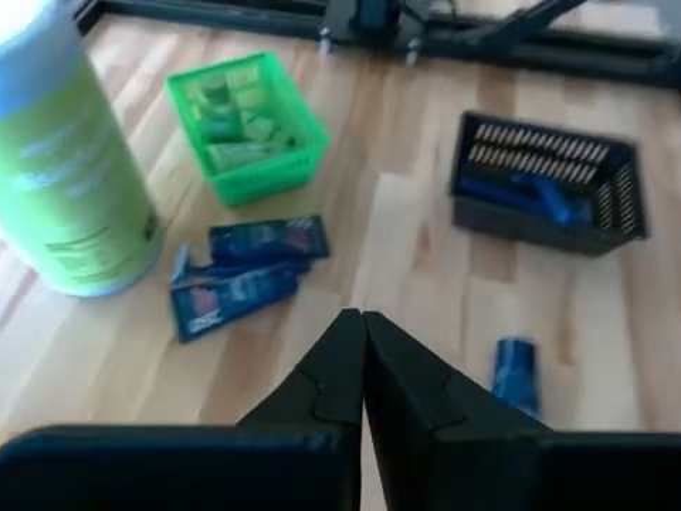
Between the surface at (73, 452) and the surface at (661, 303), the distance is 461 millimeters.
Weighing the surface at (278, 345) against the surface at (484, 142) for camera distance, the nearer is the surface at (278, 345).
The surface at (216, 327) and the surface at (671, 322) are 367 millimeters apart.
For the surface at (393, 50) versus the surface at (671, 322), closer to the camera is the surface at (671, 322).
